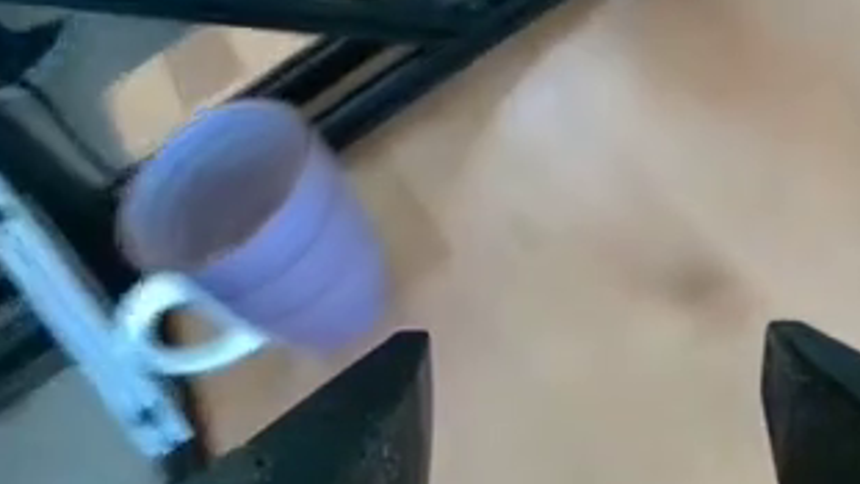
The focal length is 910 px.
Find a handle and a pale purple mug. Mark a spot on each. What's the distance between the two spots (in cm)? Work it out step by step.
Handle: pixel (164, 294), depth ≈ 35.8 cm
Pale purple mug: pixel (244, 219), depth ≈ 36.0 cm
Gap in the image plane ≈ 4.3 cm
Depth gap = 36.0 − 35.8 = 0.2 cm
Distance = √(gap in the image plane² + depth gap²) = √(4.3² + 0.2²) = 4.3 cm
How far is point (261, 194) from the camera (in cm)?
36.5
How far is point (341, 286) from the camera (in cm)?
38.8
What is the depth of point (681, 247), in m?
0.39
